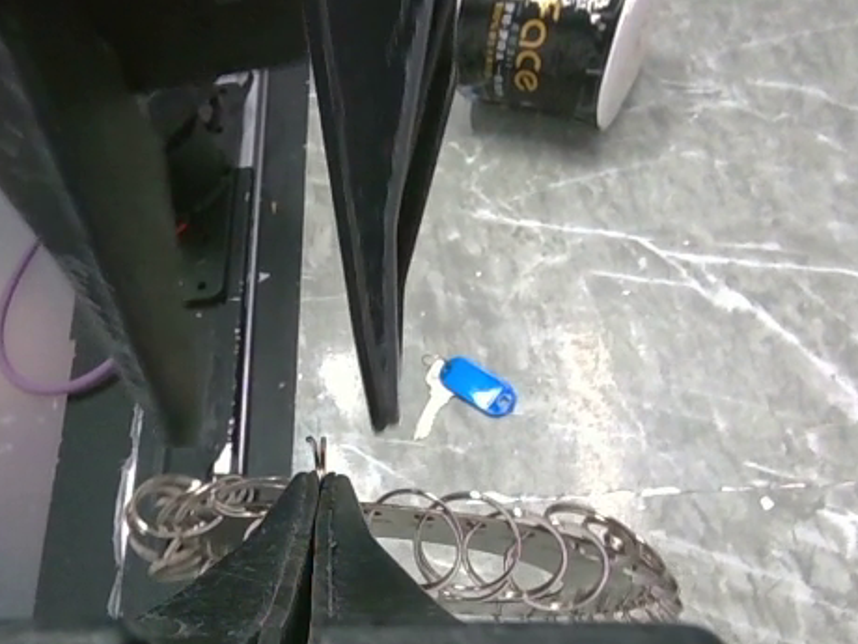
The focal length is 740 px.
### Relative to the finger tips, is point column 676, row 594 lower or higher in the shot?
lower

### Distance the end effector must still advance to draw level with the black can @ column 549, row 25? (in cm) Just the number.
36.3

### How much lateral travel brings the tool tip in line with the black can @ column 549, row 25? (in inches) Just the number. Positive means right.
4.8

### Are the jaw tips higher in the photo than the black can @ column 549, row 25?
no

